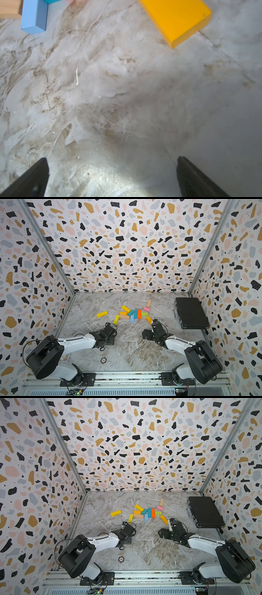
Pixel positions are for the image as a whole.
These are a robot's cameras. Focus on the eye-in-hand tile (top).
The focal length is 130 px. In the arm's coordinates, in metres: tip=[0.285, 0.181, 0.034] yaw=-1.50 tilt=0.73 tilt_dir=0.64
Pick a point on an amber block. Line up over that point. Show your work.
Amber block: at (166, 5)
Going straight down, the gripper lands at: (125, 155)
Gap right in the picture ≈ 0.039 m
Gap up in the picture ≈ 0.108 m
Picture right, in the arm's axes = (cos(yaw), sin(yaw)) = (cos(-1.50), sin(-1.50)) = (0.071, -0.997)
Picture up, in the arm's axes = (-sin(yaw), cos(yaw)) = (0.997, 0.071)
Move = gap right × picture right + gap up × picture up = 0.039 × (0.071, -0.997) + 0.108 × (0.997, 0.071) = (0.110, -0.031) m
New position = tip + move = (0.285, 0.181) + (0.110, -0.031) = (0.395, 0.150) m
Distance to move = √(0.110² + (-0.031)²) = 0.114 m
Already lined up (within 0.02 m)? 0.114 ≥ 0.02, so no
